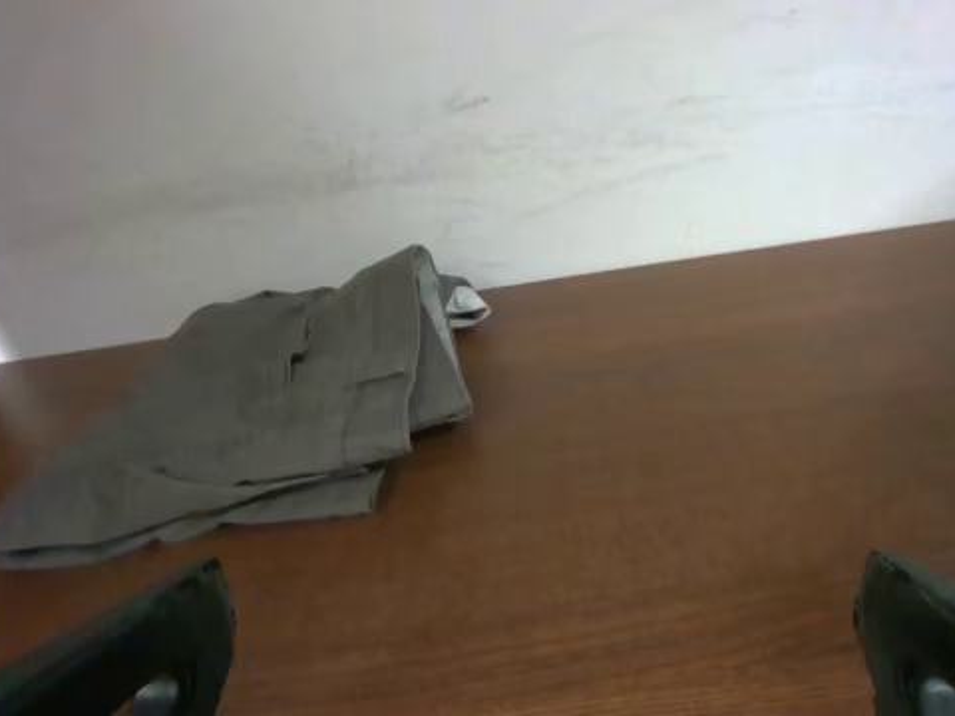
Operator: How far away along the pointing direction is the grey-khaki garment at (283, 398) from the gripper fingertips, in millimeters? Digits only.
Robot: 295
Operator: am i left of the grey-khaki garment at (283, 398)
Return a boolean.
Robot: false
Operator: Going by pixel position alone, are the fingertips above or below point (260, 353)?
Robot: below
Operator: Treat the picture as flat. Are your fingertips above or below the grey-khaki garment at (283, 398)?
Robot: below
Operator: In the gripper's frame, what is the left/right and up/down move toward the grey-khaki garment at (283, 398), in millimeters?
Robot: 173 left, 136 down
